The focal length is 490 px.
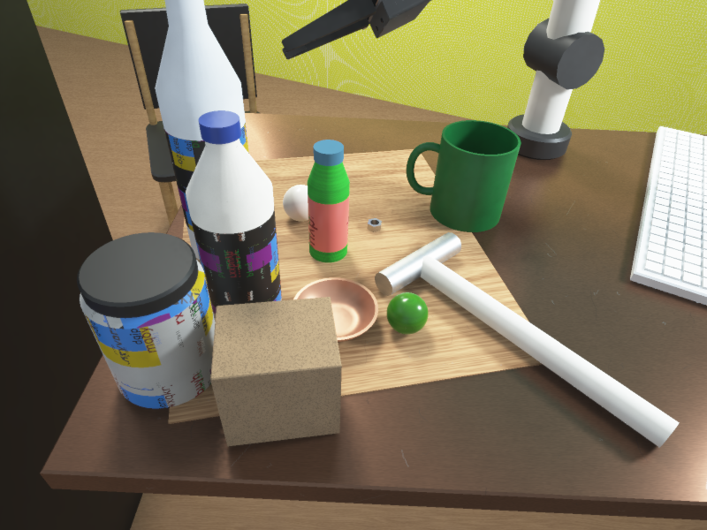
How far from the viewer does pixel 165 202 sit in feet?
5.452

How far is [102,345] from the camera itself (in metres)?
0.362

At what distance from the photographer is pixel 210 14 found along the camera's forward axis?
170.5 centimetres

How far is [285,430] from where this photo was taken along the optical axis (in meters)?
0.382

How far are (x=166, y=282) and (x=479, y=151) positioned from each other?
1.432 feet

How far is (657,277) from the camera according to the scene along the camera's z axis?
537 mm

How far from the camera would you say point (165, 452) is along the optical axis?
1.252 feet

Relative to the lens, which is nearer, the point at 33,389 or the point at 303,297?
the point at 303,297

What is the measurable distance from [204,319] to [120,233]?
1928 millimetres

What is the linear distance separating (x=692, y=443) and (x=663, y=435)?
0.141 feet

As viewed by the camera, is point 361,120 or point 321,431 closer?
point 321,431

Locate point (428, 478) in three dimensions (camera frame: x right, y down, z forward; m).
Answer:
(0.056, 0.161, 0.374)

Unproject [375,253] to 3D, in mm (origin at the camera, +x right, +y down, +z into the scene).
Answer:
(25, -13, 571)

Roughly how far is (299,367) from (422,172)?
1.475ft

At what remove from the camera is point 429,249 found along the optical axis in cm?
53.8

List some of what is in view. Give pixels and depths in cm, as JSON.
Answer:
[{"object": "bottle", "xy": [233, 217], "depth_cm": 38.6}, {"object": "ball", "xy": [296, 202], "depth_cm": 58.3}, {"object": "bowl", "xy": [345, 305], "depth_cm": 50.0}, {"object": "hammer", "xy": [525, 336], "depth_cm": 45.4}]

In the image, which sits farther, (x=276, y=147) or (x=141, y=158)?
(x=141, y=158)

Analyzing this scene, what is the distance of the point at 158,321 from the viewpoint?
0.344 meters
